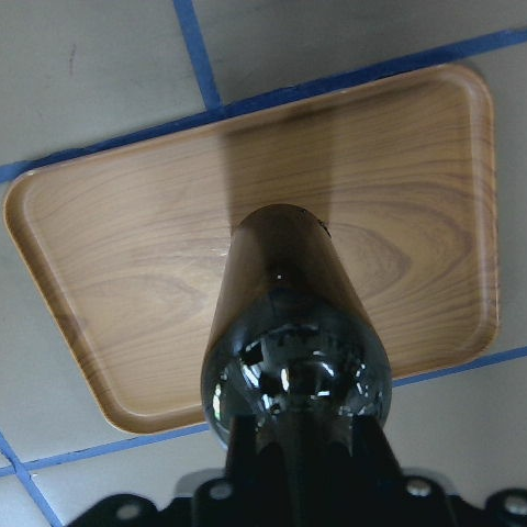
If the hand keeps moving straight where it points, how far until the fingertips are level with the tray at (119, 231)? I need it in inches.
7.3 inches
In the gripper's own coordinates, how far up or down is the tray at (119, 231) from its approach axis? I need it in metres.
Up: 0.060 metres
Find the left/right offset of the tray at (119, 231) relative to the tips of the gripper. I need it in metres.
Left: 0.110 metres
